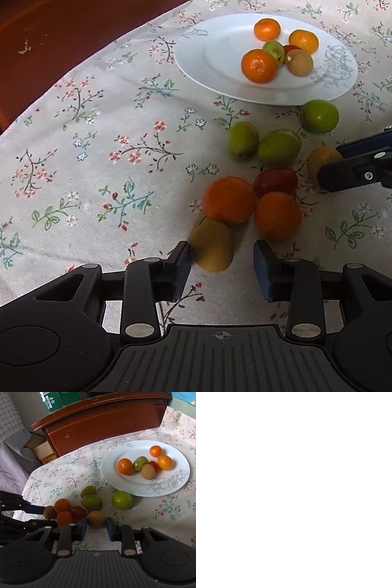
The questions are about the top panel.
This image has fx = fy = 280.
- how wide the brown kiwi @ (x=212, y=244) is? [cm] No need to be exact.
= 3
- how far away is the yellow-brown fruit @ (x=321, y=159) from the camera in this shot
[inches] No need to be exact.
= 7
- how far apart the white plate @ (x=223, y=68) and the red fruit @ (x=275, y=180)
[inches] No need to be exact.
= 6
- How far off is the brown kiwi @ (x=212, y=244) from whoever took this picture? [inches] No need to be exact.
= 6
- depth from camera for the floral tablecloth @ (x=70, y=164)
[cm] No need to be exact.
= 21
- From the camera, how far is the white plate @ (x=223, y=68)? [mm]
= 276
